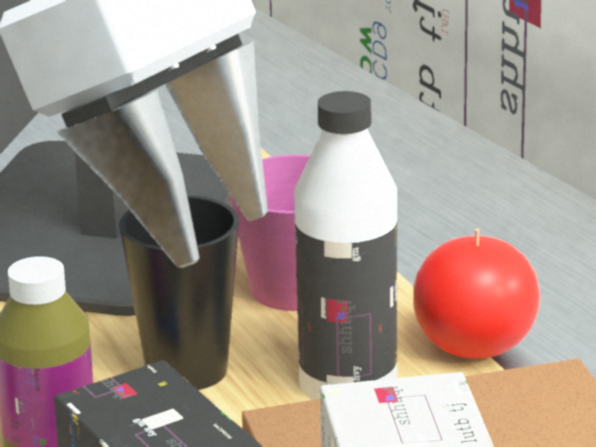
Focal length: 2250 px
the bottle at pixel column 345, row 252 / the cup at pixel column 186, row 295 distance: 10 centimetres
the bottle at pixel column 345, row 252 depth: 126 centimetres
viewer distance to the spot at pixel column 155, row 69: 85 centimetres
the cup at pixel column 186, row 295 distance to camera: 129 centimetres
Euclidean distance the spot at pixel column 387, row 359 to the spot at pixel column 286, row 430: 9 centimetres
